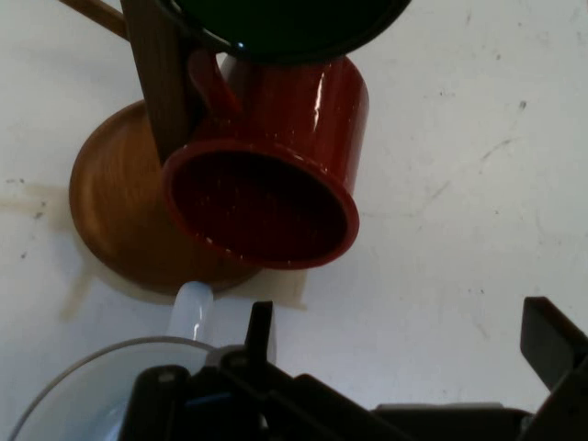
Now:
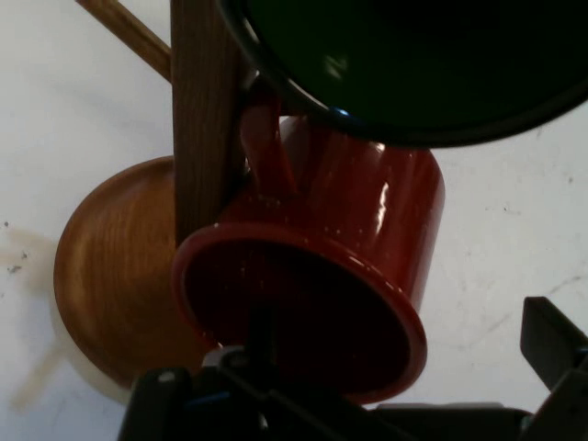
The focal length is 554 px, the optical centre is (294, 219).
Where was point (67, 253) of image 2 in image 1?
[77, 194]
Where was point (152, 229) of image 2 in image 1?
[141, 164]
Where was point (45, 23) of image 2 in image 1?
[10, 0]
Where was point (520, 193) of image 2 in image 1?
[454, 77]
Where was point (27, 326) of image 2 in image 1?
[59, 257]
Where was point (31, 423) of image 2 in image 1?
[80, 326]
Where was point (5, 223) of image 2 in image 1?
[21, 180]
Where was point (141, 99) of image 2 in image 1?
[108, 54]
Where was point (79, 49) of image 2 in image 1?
[45, 18]
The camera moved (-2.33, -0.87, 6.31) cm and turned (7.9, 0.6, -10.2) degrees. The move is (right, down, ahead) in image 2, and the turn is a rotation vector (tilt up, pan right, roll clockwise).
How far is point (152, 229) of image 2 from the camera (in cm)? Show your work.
In image 1: (141, 164)
Lens distortion: small
Without the rotation = (141, 164) rotated by (-7.9, -0.6, 10.2) degrees = (141, 214)
Shift in y = 214 - 229 = -15 px
Pixels from centre = 214 - 219 = -5 px
Depth = (focal length · move down - pixels from centre · move ahead) / shift = (554 · (-0.87) - (-5) · 6.31) / (-15) = (-481.98 - (-31.55)) / (-15) = -450.43 / (-15) = 30.0 cm
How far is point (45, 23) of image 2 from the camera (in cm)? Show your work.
In image 1: (10, 0)
Lens distortion: small
Without the rotation = (10, 0) rotated by (-7.9, -0.6, 10.2) degrees = (52, 39)
Shift in y = 39 - 23 = 16 px
Pixels from centre = 39 - 219 = -180 px
Depth = (focal length · move down - pixels from centre · move ahead) / shift = (554 · (-0.87) - (-180) · 6.31) / 16 = (-481.98 - (-1135.8)) / 16 = 653.82 / 16 = 40.9 cm
